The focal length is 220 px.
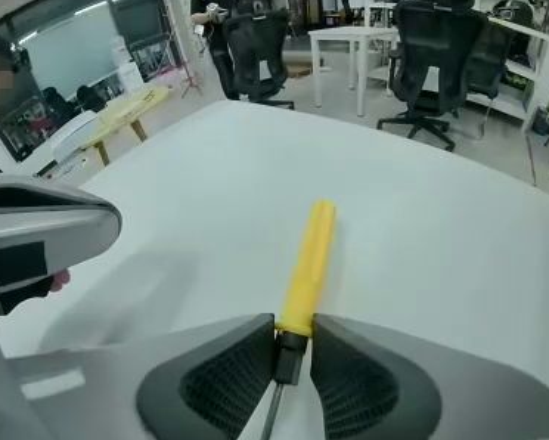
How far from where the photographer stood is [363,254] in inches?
6.34

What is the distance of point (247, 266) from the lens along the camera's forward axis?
0.176m

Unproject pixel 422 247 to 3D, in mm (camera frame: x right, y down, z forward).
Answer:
(116, 23, 152)

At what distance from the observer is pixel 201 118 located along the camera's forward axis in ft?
1.274

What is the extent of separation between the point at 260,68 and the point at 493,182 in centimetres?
190.3

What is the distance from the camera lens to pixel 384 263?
153 mm

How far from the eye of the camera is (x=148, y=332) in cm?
15.3

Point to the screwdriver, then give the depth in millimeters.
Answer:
(309, 248), 122 millimeters

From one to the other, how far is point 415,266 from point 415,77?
4.980ft

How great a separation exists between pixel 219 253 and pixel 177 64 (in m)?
4.967

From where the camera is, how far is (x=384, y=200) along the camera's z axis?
190mm

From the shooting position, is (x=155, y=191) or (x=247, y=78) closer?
(x=155, y=191)

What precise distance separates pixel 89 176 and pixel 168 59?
9.698ft

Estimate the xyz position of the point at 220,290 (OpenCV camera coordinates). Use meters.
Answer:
(-0.042, 0.054, 0.167)

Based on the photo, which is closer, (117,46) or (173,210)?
(173,210)

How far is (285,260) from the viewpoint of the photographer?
0.172 meters

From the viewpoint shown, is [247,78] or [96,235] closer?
[96,235]

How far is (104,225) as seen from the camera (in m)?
0.112
